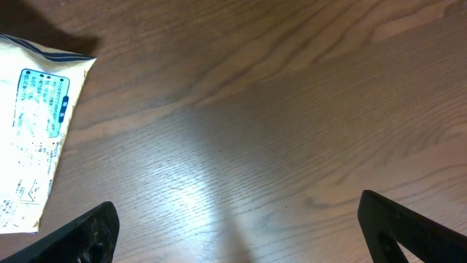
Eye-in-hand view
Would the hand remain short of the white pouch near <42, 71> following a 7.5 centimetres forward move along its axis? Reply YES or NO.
YES
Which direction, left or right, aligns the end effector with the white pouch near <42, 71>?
Left
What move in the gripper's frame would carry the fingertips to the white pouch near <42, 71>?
Left: 15.8 centimetres, then up: 3.4 centimetres, then forward: 12.5 centimetres
